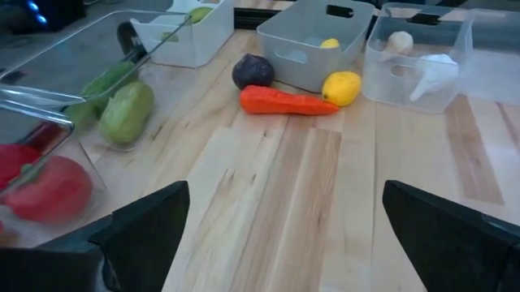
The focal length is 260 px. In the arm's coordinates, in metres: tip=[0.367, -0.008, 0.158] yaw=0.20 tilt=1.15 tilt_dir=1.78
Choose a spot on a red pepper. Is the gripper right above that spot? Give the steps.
Red pepper: at (47, 201)
Where the gripper would land: below the image
Gap right in the image ≈ -0.215 m
Gap up in the image ≈ 0.075 m
Image right, in the arm's axes = (cos(yaw), sin(yaw)) = (cos(0.20), sin(0.20)) = (0.980, 0.199)
Image up, in the arm's axes = (-sin(yaw), cos(yaw)) = (-0.199, 0.980)
Move = gap right × image right + gap up × image up = -0.215 × (0.980, 0.199) + 0.075 × (-0.199, 0.980) = (-0.226, 0.031) m
New position = tip + move = (0.367, -0.008) + (-0.226, 0.031) = (0.141, 0.023) m
Distance to move = √((-0.226)² + 0.031²) = 0.228 m
Lined up (within 0.02 m)? 0.228 ≥ 0.02, so no
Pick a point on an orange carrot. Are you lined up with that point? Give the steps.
Orange carrot: at (262, 100)
Where the gripper would land: below the image
Gap right in the image ≈ -0.013 m
Gap up in the image ≈ 0.253 m
Image right, in the arm's axes = (cos(yaw), sin(yaw)) = (cos(0.20), sin(0.20)) = (0.980, 0.199)
Image up, in the arm's axes = (-sin(yaw), cos(yaw)) = (-0.199, 0.980)
Move = gap right × image right + gap up × image up = -0.013 × (0.980, 0.199) + 0.253 × (-0.199, 0.980) = (-0.063, 0.245) m
New position = tip + move = (0.367, -0.008) + (-0.063, 0.245) = (0.304, 0.237) m
Distance to move = √((-0.063)² + 0.245²) = 0.253 m
Lined up (within 0.02 m)? 0.253 ≥ 0.02, so no
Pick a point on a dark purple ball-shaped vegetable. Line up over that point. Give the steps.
Dark purple ball-shaped vegetable: at (253, 70)
Where the gripper would land: below the image
Gap right in the image ≈ -0.027 m
Gap up in the image ≈ 0.300 m
Image right, in the arm's axes = (cos(yaw), sin(yaw)) = (cos(0.20), sin(0.20)) = (0.980, 0.199)
Image up, in the arm's axes = (-sin(yaw), cos(yaw)) = (-0.199, 0.980)
Move = gap right × image right + gap up × image up = -0.027 × (0.980, 0.199) + 0.300 × (-0.199, 0.980) = (-0.086, 0.289) m
New position = tip + move = (0.367, -0.008) + (-0.086, 0.289) = (0.281, 0.281) m
Distance to move = √((-0.086)² + 0.289²) = 0.302 m
Already lined up (within 0.02 m)? 0.302 ≥ 0.02, so no
